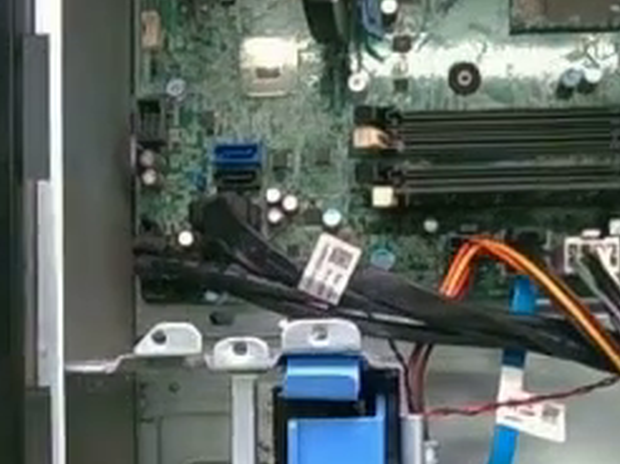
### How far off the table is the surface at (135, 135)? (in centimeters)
It's 2.4 cm up.

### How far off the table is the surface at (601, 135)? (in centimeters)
Its height is 2.6 cm.

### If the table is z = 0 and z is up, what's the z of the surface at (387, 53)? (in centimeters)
Its height is 1.6 cm.

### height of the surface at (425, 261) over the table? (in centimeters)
It's 1.8 cm up.

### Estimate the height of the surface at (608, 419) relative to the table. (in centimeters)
It's 0.0 cm up.

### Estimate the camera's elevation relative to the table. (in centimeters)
It's 37.8 cm up.

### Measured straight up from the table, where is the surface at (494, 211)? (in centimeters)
It's 2.5 cm up.

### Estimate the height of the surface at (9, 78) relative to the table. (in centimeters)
It's 17.3 cm up.

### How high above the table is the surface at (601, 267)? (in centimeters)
It's 5.2 cm up.

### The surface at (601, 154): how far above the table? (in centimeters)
Its height is 2.6 cm.

